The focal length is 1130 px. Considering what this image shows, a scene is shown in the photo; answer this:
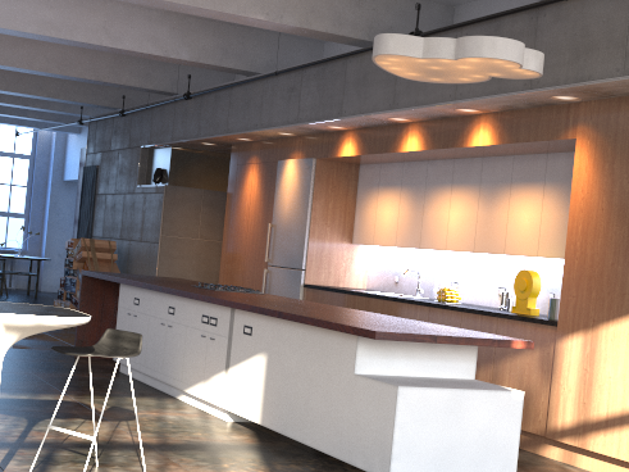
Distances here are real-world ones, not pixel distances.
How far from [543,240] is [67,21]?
5995mm

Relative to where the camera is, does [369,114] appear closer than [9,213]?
Yes

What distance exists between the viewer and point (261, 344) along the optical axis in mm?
8281

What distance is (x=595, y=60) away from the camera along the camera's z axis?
774 cm

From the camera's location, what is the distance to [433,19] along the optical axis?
1129 cm

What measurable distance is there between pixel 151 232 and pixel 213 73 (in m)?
2.47

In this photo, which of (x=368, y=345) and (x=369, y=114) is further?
(x=369, y=114)

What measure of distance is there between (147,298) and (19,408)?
2389mm

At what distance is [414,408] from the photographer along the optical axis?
6.56 meters

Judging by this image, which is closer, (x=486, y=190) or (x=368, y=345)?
(x=368, y=345)

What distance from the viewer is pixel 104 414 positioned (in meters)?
8.63

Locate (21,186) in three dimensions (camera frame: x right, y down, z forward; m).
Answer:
(-6.55, -1.09, 25.46)

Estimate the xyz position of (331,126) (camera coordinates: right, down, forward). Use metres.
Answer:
(0.17, -1.13, 11.77)

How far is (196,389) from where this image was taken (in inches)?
369

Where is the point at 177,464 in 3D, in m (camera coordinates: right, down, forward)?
(-0.84, 1.41, 6.94)

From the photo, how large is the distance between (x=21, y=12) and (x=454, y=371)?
7.27m

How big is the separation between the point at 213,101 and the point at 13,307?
28.3 feet

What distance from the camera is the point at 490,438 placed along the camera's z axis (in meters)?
6.80

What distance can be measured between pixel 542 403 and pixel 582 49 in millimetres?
2685

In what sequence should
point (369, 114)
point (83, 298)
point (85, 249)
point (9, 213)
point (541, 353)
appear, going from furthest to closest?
point (9, 213) → point (85, 249) → point (83, 298) → point (369, 114) → point (541, 353)

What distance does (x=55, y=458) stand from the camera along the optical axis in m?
6.79

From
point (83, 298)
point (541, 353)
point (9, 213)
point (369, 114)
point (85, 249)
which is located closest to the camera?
point (541, 353)

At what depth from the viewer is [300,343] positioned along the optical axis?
771 centimetres
